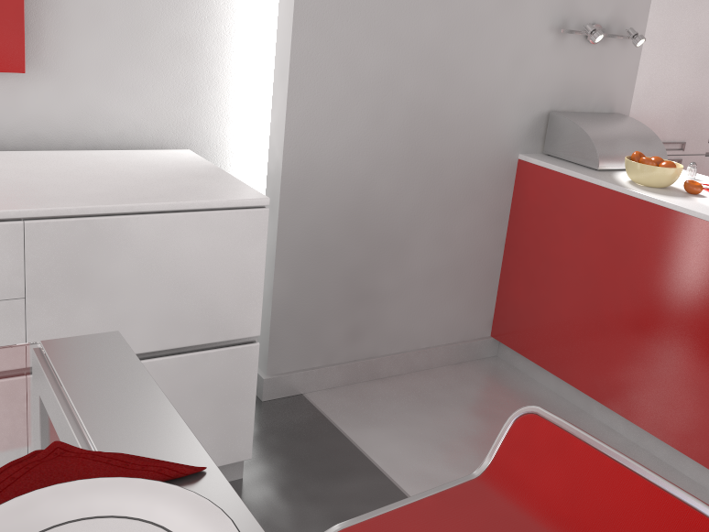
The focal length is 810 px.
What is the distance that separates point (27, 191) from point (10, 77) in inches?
22.5

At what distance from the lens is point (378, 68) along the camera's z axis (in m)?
2.74

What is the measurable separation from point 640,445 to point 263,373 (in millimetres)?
1362

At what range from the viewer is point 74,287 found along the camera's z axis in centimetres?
196

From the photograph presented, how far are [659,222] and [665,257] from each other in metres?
0.12

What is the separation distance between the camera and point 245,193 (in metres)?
2.17

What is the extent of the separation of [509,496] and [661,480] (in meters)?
0.23

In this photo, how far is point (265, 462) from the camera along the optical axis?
2.56m

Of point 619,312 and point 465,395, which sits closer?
point 619,312

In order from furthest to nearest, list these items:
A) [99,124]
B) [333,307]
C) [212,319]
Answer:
[333,307]
[99,124]
[212,319]

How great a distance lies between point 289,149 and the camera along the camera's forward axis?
2.67 metres

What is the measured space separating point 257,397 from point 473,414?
78 cm

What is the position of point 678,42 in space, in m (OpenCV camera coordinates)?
(1.42, -0.98, 3.46)

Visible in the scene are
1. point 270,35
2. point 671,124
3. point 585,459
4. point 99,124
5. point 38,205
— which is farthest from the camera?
point 671,124

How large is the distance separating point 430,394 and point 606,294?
0.76 metres

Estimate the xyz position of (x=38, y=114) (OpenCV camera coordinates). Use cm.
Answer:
(-94, -45, 244)

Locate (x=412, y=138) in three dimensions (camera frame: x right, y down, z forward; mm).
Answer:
(210, -458, 2904)

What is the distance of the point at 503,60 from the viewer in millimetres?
2999

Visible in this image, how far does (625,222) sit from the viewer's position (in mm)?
2770

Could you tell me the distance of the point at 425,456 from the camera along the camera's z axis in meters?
2.67

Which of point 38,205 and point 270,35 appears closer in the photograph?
point 38,205

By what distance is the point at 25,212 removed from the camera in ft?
6.06

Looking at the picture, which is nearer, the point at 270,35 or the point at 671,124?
the point at 270,35
